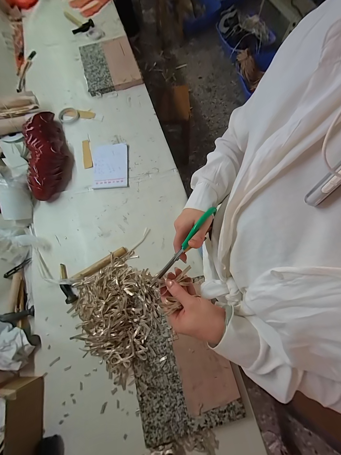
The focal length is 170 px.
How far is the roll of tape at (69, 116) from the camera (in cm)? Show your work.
Edges: (58, 116), (80, 116)
True size ≈ 10.5 cm
Size in pixels = 80 − 58 = 22 px
Depth = focal length × true size ÷ size in pixels = 170 × 10.5 ÷ 22 = 81.1 cm
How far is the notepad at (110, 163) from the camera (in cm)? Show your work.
Edges: (110, 144), (110, 188)
True size ≈ 18.8 cm
Size in pixels = 188 − 144 = 44 px
Depth = focal length × true size ÷ size in pixels = 170 × 18.8 ÷ 44 = 72.6 cm
